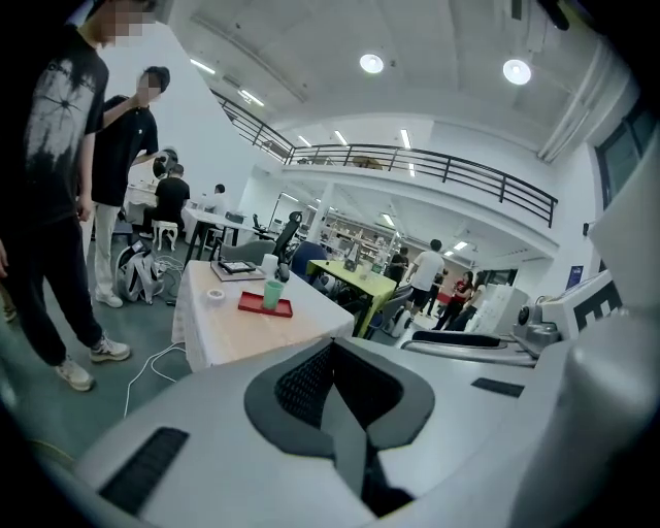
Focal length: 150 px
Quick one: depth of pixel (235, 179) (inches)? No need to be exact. The depth is 102 in.
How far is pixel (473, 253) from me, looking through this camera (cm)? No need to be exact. 381 cm or so.
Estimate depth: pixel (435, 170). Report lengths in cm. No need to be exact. I'd estimate 272 cm.
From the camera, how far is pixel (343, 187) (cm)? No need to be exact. It's about 410 cm away.
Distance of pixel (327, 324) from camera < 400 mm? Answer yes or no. No
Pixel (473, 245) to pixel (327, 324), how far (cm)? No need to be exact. About 515 cm.
